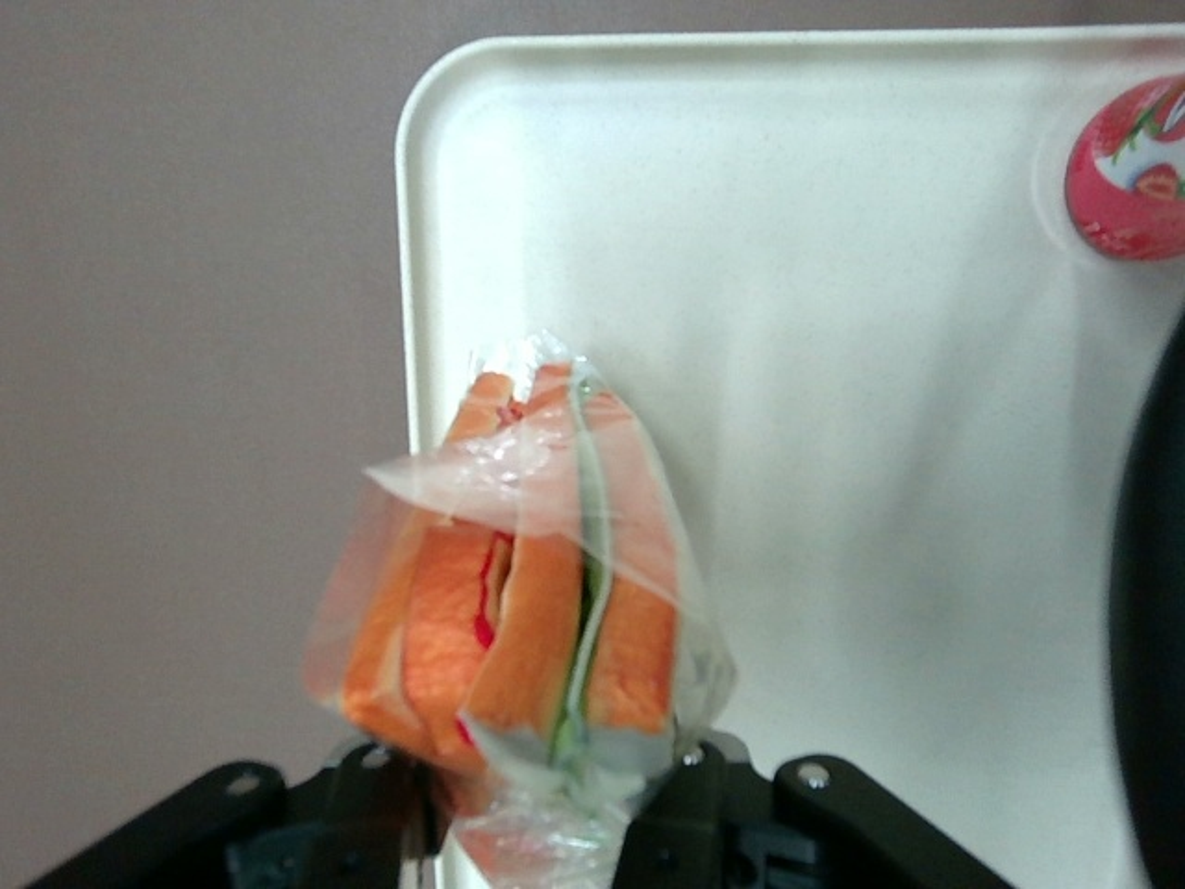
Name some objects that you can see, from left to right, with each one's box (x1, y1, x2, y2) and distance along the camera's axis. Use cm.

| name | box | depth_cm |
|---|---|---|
| white tray | [396, 26, 1185, 889] | 22.6 |
| pink strawberry yogurt cup | [1065, 74, 1185, 261] | 19.3 |

